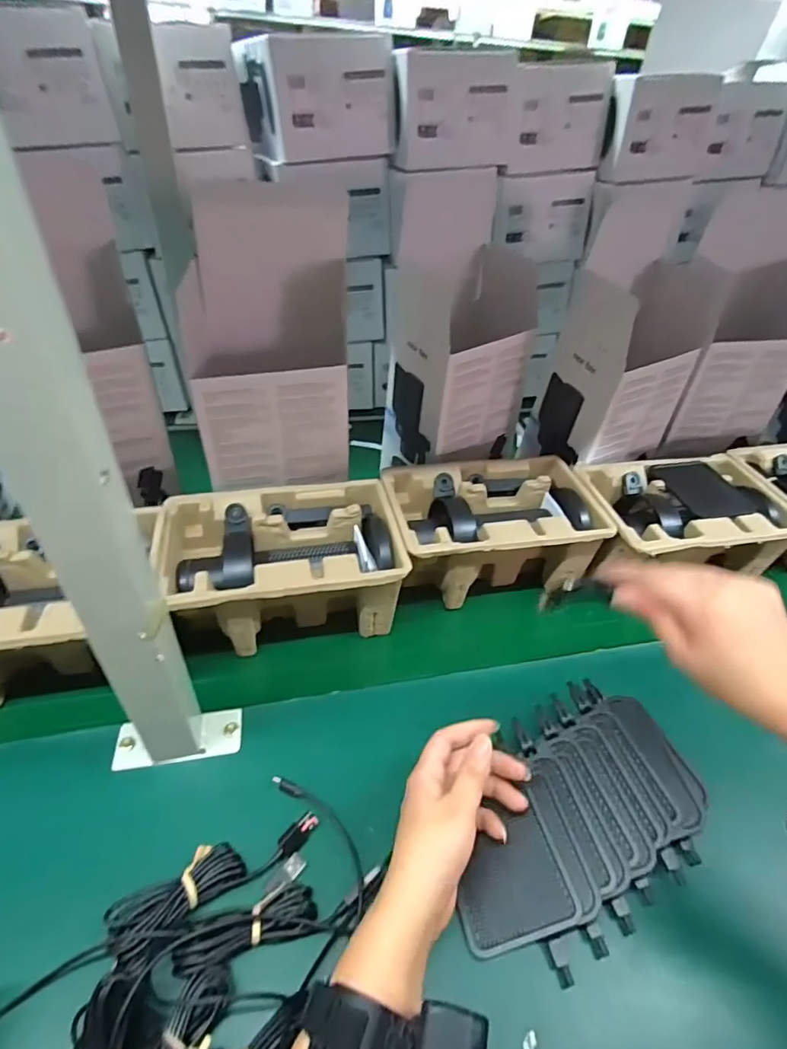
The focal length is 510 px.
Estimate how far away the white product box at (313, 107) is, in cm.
65.3
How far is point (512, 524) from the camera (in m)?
0.546
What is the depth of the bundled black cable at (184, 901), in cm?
34.9
